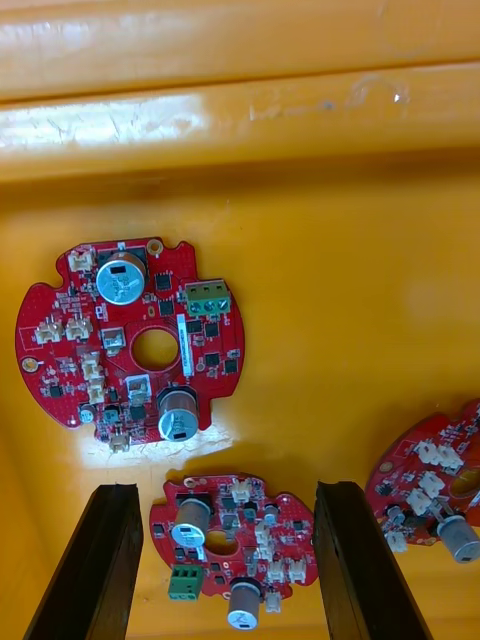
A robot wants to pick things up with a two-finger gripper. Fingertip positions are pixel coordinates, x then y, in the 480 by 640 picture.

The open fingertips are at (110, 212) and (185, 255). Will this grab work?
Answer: No

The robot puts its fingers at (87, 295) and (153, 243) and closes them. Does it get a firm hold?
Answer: Yes

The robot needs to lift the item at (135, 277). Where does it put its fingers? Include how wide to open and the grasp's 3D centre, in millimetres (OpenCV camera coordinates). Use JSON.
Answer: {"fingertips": [[73, 252], [172, 294]], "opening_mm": 39, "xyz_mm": [-39, -13, 145]}

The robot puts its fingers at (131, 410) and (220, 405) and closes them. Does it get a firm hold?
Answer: Yes

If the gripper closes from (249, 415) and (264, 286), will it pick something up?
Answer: No

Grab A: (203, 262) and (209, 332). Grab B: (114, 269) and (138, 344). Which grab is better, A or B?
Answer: A

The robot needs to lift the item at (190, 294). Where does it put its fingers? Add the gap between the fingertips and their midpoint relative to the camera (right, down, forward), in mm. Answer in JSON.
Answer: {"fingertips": [[203, 258], [211, 334]], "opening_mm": 31, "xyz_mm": [-9, -5, 154]}

